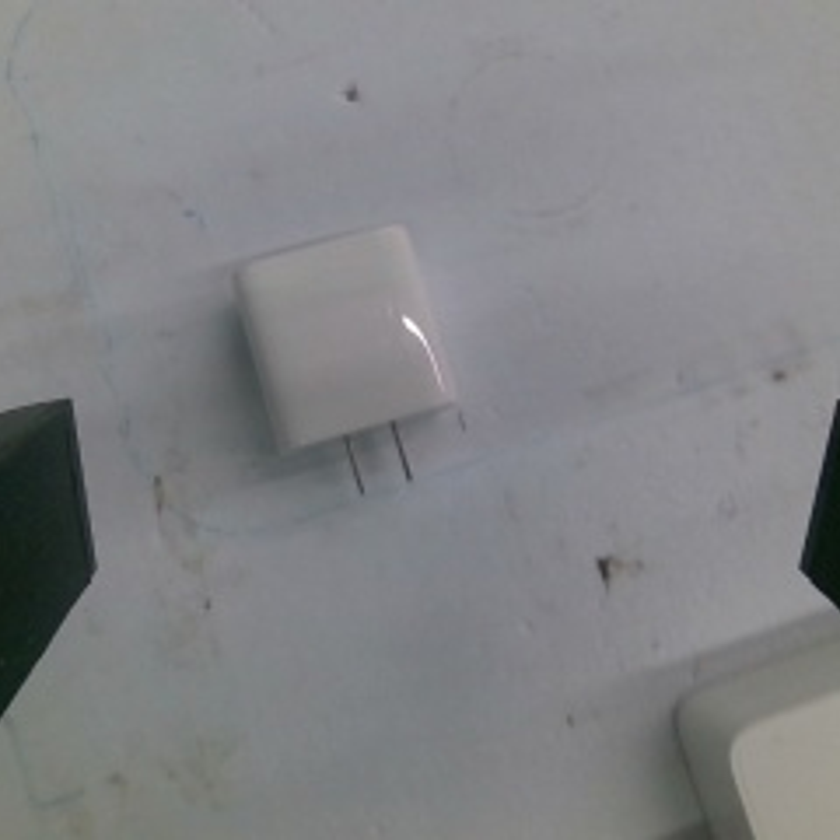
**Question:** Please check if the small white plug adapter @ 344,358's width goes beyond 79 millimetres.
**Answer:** No

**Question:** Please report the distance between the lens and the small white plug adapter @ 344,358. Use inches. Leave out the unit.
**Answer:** 7.5

